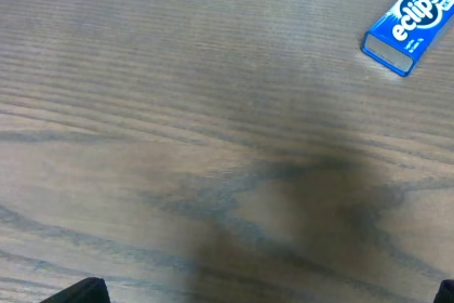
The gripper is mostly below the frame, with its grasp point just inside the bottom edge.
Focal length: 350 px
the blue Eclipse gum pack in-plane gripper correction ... 3.3 in right; 2.0 in up.
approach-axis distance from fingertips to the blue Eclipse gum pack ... 6.7 in.
